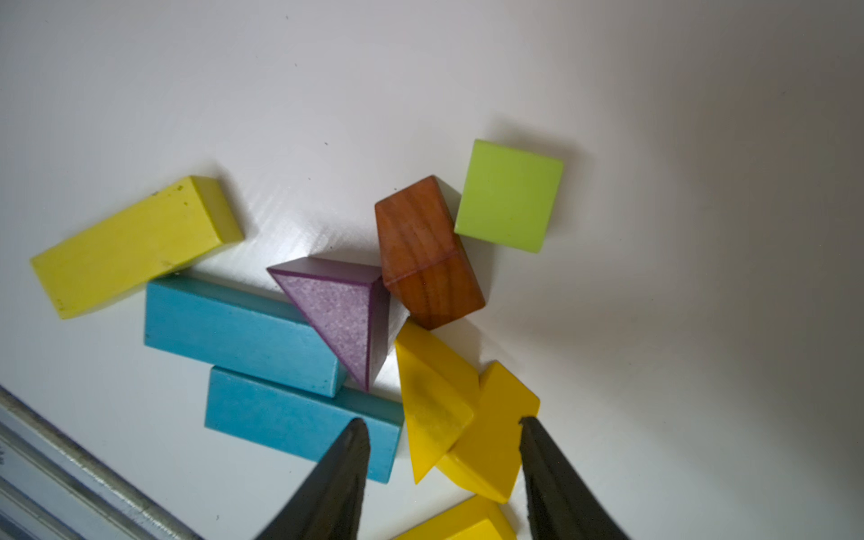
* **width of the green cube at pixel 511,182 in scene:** 3.1 centimeters
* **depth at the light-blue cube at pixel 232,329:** 13.4 centimeters
